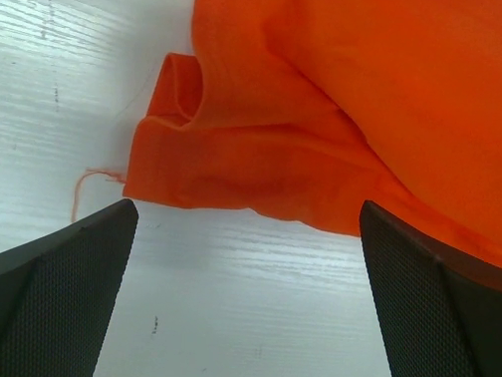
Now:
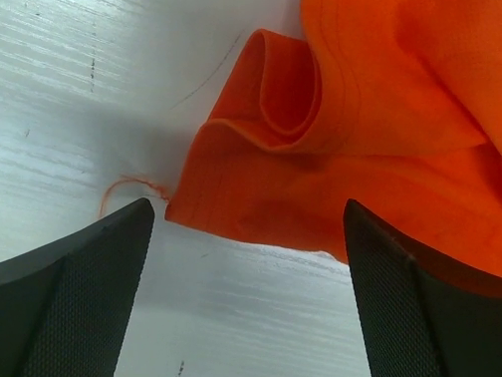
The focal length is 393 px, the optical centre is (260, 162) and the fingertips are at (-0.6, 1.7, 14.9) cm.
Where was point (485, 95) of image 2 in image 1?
[330, 75]
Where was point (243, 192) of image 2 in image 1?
[177, 168]
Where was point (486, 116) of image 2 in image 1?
[333, 90]
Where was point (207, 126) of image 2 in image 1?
[142, 123]
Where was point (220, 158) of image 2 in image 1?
[156, 145]
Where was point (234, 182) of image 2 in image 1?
[169, 162]
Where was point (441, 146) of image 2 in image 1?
[305, 114]
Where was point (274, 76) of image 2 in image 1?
[183, 82]
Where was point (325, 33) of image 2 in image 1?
[209, 50]
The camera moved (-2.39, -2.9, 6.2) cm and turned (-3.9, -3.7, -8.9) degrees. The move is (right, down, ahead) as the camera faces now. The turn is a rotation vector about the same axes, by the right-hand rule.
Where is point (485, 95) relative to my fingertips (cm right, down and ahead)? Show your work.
Match in image 1: (330, 75)
Lens distortion: small
Without the rotation = (330, 75) rotated by (3.9, 3.7, 8.9) degrees = (373, 59)
Disparity in x = 373 − 485 = -112 px
Pixels from centre = 373 − 260 = 113 px
Depth = (focal length × move right − pixels from centre × move ahead) ÷ disparity = (393 × (-2.39) − 113 × 6.2) ÷ (-112) = (-939.27 − 700.6) ÷ (-112) = -1639.87 ÷ (-112) = 14.6 cm
Right of the camera = (x − centre x) × depth ÷ focal length = (485 − 260) × 14.6 ÷ 393 = 8.4 cm
Down from the camera = (y − centre y) × depth ÷ focal length = (95 − 162) × 14.6 ÷ 393 = -2.5 cm
From the fingertips = (right, down, depth) − fingertips = (8.4, -2.5, 14.6) − (-0.6, 1.7, 14.9) = (9.0, -4.2, -0.3) cm
Between the fingers? no
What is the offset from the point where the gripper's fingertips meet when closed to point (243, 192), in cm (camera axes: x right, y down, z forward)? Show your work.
Match in image 1: (177, 168)
Lens distortion: small
Without the rotation = (177, 168) rotated by (3.9, 3.7, 8.9) degrees = (205, 131)
Disparity in y = 131 − 192 = -61 px
Pixels from centre = 131 − 162 = -31 px
Depth = (focal length × move down − pixels from centre × move ahead) ÷ disparity = (393 × (-2.9) − (-31) × 6.2) ÷ (-61) = (-1139.7 − (-192.2)) ÷ (-61) = -947.5 ÷ (-61) = 15.5 cm
Right of the camera = (x − centre x) × depth ÷ focal length = (243 − 260) × 15.5 ÷ 393 = -0.7 cm
Down from the camera = (y − centre y) × depth ÷ focal length = (192 − 162) × 15.5 ÷ 393 = 1.2 cm
From the fingertips = (right, down, depth) − fingertips = (-0.7, 1.2, 15.5) − (-0.6, 1.7, 14.9) = (-0.1, -0.5, 0.6) cm
Between the fingers? maybe
